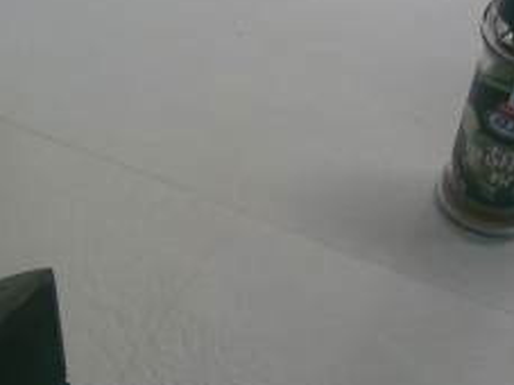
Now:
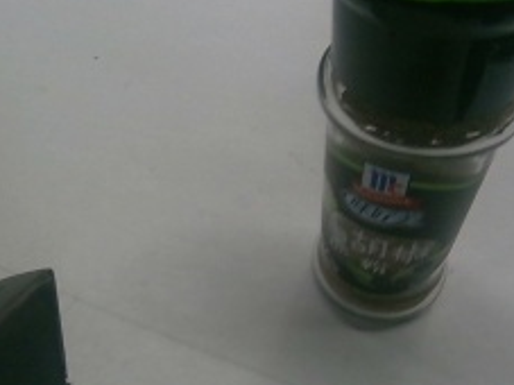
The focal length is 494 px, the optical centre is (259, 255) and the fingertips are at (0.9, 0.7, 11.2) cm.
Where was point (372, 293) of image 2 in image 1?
[493, 207]
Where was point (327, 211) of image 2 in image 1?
[465, 135]
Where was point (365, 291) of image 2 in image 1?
[487, 205]
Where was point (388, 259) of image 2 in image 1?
out of view
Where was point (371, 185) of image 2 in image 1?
out of view
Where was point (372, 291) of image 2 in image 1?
[494, 204]
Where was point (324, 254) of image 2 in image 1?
[453, 177]
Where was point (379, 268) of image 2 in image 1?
[504, 181]
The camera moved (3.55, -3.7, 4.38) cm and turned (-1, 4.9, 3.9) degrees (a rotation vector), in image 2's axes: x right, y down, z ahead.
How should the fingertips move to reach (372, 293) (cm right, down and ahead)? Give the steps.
Same point in image 1: (493, 207)
Lens distortion: small
Without the rotation = (493, 207) rotated by (1, -4.9, -3.9) degrees = (440, 186)
Parallax in y = 186 - 293 = -107 px
Pixels from centre = 186 - 255 = -69 px
Depth = (focal length * move down - pixels from centre * move ahead) / parallax = (494 * (-3.7) - (-69) * 4.38) / (-107) = (-1827.8 - (-302.22)) / (-107) = -1525.58 / (-107) = 14.3 cm
Right of the camera = (x - centre x) * depth / focal length = (372 - 259) * 14.3 / 494 = 3.3 cm
Down from the camera = (y - centre y) * depth / focal length = (293 - 255) * 14.3 / 494 = 1.1 cm
From the fingertips = (right, down, depth) - fingertips = (3.3, 1.1, 14.3) - (0.9, 0.7, 11.2) = (2.4, 0.4, 3.1) cm
Between the fingers? no
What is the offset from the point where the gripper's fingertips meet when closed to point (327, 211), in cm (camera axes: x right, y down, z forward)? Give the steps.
Same point in image 1: (465, 135)
Lens distortion: small
Without the rotation = (465, 135) rotated by (1, -4.9, -3.9) degrees = (409, 118)
Parallax in y = 118 - 211 = -93 px
Pixels from centre = 118 - 255 = -137 px
Depth = (focal length * move down - pixels from centre * move ahead) / parallax = (494 * (-3.7) - (-137) * 4.38) / (-93) = (-1827.8 - (-600.06)) / (-93) = -1227.74 / (-93) = 13.2 cm
Right of the camera = (x - centre x) * depth / focal length = (327 - 259) * 13.2 / 494 = 1.8 cm
Down from the camera = (y - centre y) * depth / focal length = (211 - 255) * 13.2 / 494 = -1.2 cm
From the fingertips = (right, down, depth) - fingertips = (1.8, -1.2, 13.2) - (0.9, 0.7, 11.2) = (0.9, -1.9, 2.0) cm
Between the fingers? no
